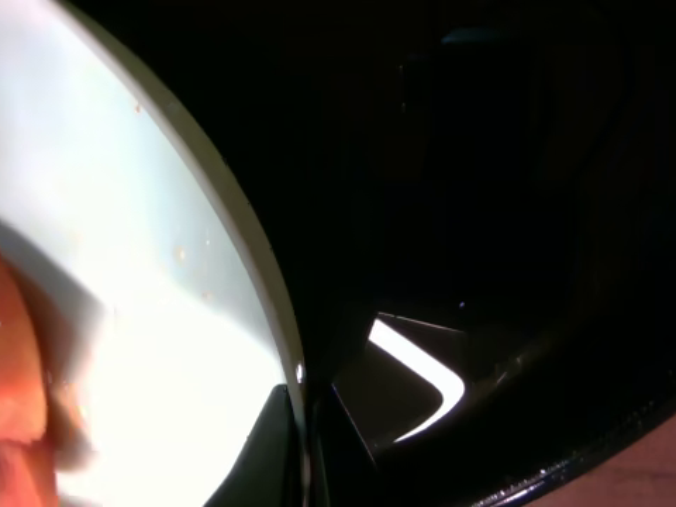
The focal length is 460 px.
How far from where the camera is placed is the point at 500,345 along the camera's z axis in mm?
115

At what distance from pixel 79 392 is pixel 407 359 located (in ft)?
0.336

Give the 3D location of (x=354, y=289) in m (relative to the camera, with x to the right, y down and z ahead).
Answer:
(0.004, 0.009, 0.119)

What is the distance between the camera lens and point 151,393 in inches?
5.05

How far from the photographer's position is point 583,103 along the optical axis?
3.77 inches

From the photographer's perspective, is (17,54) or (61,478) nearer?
(17,54)

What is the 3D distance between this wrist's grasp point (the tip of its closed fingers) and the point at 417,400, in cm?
4.4

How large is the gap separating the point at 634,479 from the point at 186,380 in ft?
0.386

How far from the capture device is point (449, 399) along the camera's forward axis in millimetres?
123

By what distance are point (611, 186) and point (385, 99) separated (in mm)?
50

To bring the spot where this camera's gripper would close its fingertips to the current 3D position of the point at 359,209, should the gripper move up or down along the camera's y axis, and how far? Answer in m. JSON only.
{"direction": "up", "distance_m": 0.045}

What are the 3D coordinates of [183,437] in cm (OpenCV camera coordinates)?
(-4.5, 5.4, 12.9)

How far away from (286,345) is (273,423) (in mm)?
29

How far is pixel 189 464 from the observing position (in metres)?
0.132

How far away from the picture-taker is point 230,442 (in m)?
0.125

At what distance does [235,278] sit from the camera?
0.356 ft

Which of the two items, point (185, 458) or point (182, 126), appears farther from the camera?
point (185, 458)

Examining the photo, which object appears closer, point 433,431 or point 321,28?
point 321,28

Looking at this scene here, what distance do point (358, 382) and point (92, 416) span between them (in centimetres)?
8.6

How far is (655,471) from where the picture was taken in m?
0.120

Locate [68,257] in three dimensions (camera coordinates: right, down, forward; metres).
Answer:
(-0.077, 0.001, 0.123)

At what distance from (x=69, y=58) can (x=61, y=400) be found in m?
0.105

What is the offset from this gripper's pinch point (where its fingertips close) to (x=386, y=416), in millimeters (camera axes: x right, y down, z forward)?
(23, 10, 34)

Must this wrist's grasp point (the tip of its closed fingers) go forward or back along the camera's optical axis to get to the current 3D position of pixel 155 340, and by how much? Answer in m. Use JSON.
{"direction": "forward", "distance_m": 0.028}

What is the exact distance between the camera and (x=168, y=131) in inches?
3.97
